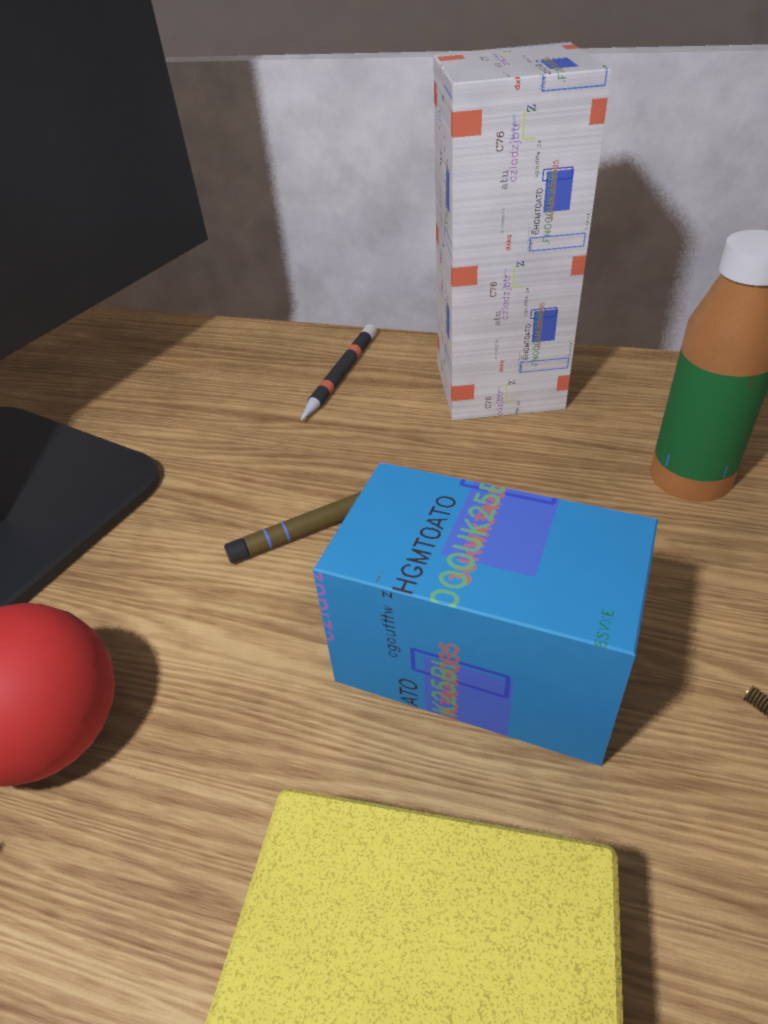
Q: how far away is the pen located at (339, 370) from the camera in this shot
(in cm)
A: about 49.5 cm
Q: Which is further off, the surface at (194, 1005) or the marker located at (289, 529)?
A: the marker located at (289, 529)
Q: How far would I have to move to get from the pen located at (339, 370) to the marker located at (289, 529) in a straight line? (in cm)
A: about 16.3 cm
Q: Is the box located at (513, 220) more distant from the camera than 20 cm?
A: yes
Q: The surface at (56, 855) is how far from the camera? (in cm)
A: about 26.8 cm
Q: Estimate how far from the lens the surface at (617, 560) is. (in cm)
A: about 25.7 cm
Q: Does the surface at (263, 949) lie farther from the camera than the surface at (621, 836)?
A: no
